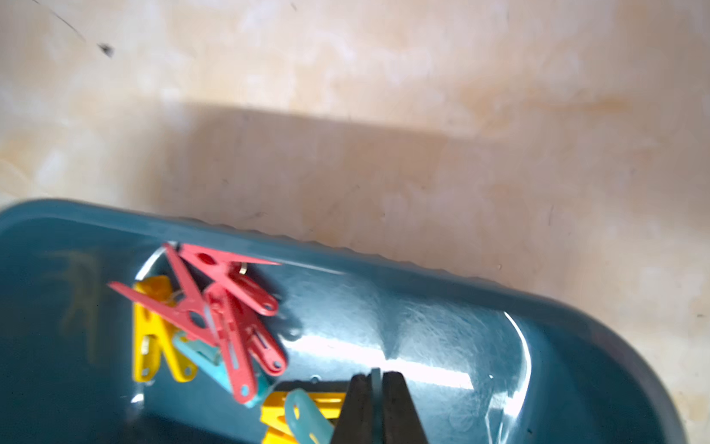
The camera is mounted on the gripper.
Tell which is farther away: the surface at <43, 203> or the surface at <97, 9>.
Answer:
the surface at <97, 9>
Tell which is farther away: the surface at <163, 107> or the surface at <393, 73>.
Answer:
the surface at <163, 107>
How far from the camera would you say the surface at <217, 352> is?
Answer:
158 mm
